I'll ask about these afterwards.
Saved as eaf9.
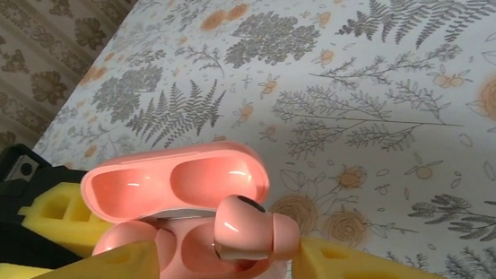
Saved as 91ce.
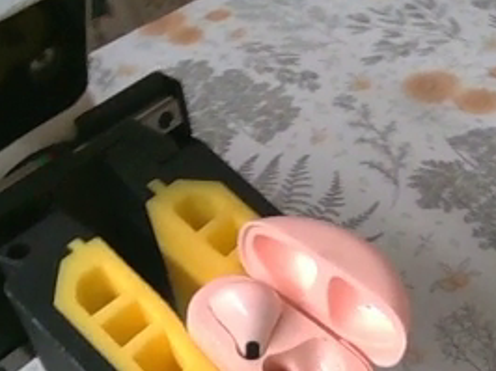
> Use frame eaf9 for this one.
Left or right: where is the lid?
left
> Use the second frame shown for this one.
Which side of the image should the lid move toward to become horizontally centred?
left
